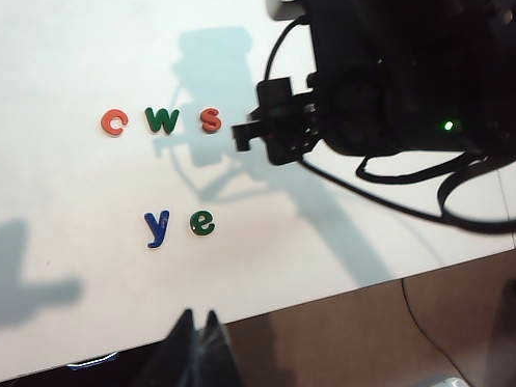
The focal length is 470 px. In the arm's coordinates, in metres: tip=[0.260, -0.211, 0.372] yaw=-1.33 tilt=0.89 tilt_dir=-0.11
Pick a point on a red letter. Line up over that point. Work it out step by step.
Red letter: at (112, 114)
Where the gripper would land: (67, 296)
Offset right in the picture: about 0.017 m
Offset up in the picture: about 0.161 m
Picture right, in the arm's axes = (cos(yaw), sin(yaw)) = (cos(-1.33), sin(-1.33)) = (0.238, -0.971)
Picture up, in the arm's axes = (-sin(yaw), cos(yaw)) = (0.971, 0.238)
Move = offset right * picture right + offset up * picture up = 0.017 * (0.238, -0.971) + 0.161 * (0.971, 0.238) = (0.160, 0.022) m
Goal = tip + move = (0.260, -0.211) + (0.160, 0.022) = (0.420, -0.189) m
Distance to move = sqrt(0.160^2 + 0.022^2) = 0.162 m
Lined up before the move (within 0.02 m)? 0.162 >= 0.02, so no
